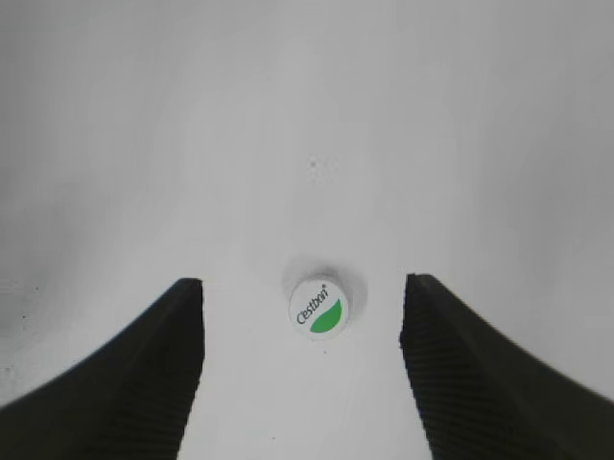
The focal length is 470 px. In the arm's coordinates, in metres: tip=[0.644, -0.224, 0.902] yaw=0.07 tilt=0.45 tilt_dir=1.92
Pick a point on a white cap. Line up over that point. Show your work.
White cap: at (318, 301)
Going straight down, the gripper lands at: (331, 264)
Offset right in the picture ≈ -0.006 m
Offset up in the picture ≈ -0.018 m
Picture right, in the arm's axes = (cos(yaw), sin(yaw)) = (cos(0.07), sin(0.07)) = (0.998, 0.070)
Picture up, in the arm's axes = (-sin(yaw), cos(yaw)) = (-0.070, 0.998)
Move = offset right · picture right + offset up · picture up = -0.006 · (0.998, 0.070) + (-0.018) · (-0.070, 0.998) = (-0.005, -0.018) m
New position = tip + move = (0.644, -0.224) + (-0.005, -0.018) = (0.639, -0.242) m
Distance to move = √((-0.005)² + (-0.018)²) = 0.019 m
Lined up to begin with (within 0.02 m)? 0.019 < 0.02, so yes
